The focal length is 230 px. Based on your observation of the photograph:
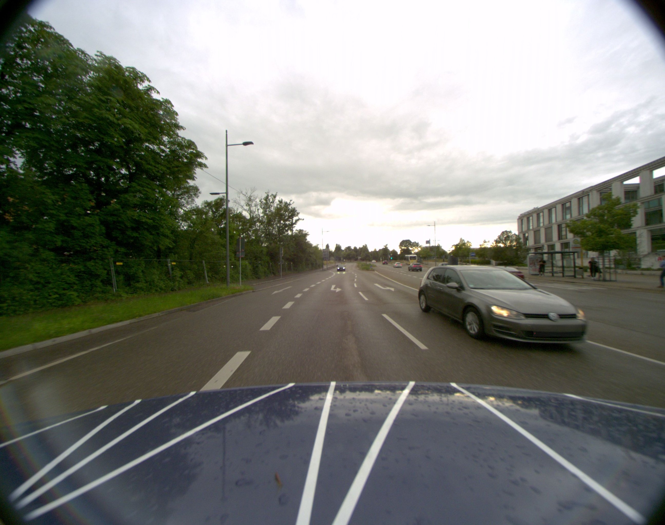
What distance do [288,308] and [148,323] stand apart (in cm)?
452

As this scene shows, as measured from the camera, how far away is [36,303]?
27.3 feet

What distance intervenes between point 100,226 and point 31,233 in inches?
105

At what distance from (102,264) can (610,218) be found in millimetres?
32746

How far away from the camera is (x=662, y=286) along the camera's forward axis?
42.3 feet

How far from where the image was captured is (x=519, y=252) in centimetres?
4377

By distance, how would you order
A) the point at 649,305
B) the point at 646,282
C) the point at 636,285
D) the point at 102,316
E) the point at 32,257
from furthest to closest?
the point at 646,282 → the point at 636,285 → the point at 649,305 → the point at 32,257 → the point at 102,316

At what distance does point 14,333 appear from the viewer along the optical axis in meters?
5.48

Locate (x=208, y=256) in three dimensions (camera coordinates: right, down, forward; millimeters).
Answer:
(-10435, -696, 19533)

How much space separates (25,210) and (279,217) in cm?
2654

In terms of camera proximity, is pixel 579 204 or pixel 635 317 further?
pixel 579 204

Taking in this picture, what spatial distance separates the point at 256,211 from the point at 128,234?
2161 cm

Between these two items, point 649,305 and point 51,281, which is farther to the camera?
point 649,305

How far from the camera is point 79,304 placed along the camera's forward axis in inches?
377

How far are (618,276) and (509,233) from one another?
24.3m

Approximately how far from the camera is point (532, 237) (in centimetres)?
5812

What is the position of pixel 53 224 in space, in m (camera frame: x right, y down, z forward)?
(-10.98, -1.58, 9.16)

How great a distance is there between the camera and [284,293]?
14575 millimetres

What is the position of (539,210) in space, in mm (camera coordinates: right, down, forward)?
(48420, -12904, 54954)

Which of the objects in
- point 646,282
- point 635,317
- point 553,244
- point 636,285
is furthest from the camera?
point 553,244

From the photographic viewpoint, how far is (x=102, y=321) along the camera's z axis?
22.1 ft

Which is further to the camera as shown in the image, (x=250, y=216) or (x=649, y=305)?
(x=250, y=216)

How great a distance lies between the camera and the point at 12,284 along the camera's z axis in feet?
26.7
